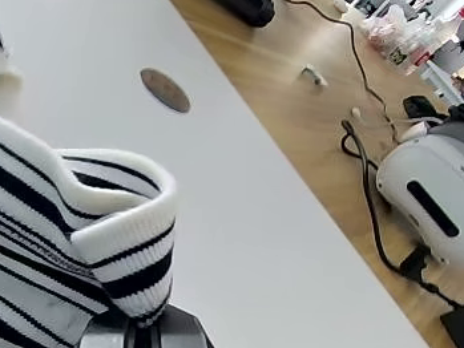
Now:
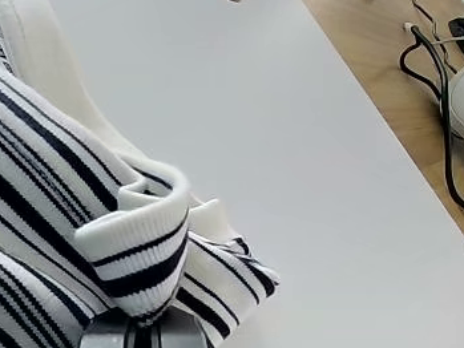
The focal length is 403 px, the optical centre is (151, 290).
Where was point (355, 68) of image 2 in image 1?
[294, 156]
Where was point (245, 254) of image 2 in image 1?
hidden
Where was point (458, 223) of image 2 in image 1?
[387, 284]
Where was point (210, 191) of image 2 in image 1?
hidden
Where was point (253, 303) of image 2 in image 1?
out of view
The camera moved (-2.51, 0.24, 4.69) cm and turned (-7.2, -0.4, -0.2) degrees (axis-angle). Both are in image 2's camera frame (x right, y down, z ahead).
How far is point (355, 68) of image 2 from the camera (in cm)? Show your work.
Same point in image 1: (294, 156)
Lens distortion: small
Without the rotation = (294, 156) rotated by (7.2, 0.4, 0.2) degrees = (305, 97)
Parallax in x = 305 − 355 = -50 px
Pixels from centre = 305 − 151 = 154 px
Depth = (focal length × move right − pixels from centre × move ahead) / parallax = (403 × (-2.51) − 154 × 4.69) / (-50) = (-1011.53 − 722.26) / (-50) = -1733.79 / (-50) = 34.7 cm
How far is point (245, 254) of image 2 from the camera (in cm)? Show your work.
Same point in image 1: hidden, so can't triangulate
Estimated depth ≈ 14.1 cm
